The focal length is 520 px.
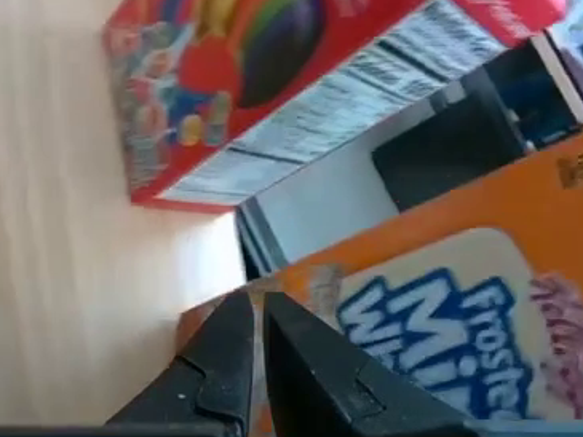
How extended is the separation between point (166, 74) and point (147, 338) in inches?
3.13

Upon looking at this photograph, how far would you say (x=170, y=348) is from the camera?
5.97 inches

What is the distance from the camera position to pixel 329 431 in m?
0.065

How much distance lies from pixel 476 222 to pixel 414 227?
0.039 ft

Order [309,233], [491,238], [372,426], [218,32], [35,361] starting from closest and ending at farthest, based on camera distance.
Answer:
[372,426]
[491,238]
[35,361]
[218,32]
[309,233]

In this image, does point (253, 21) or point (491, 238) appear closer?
point (491, 238)

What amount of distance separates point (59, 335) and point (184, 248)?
0.055 m

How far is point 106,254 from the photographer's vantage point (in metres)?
0.148

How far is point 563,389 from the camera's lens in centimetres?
8.3

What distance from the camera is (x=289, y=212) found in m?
1.895

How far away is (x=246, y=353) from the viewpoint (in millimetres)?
76

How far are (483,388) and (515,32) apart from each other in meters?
0.081

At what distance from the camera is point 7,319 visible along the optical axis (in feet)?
0.388

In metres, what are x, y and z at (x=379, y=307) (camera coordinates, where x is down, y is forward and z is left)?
(0.017, 0.104, -0.017)

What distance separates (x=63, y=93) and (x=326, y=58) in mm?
91

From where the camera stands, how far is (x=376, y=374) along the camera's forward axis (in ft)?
0.236

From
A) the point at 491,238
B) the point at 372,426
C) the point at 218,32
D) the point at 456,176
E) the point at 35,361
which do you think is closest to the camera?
the point at 372,426

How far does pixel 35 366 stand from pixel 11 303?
1.7cm

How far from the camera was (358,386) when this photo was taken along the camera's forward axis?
2.67 inches

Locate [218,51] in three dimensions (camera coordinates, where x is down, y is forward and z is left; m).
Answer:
(-0.045, 0.140, 0.020)

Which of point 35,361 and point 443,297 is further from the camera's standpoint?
point 35,361

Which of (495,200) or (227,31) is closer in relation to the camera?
(495,200)

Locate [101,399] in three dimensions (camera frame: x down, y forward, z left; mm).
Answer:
(47, 129, 50)
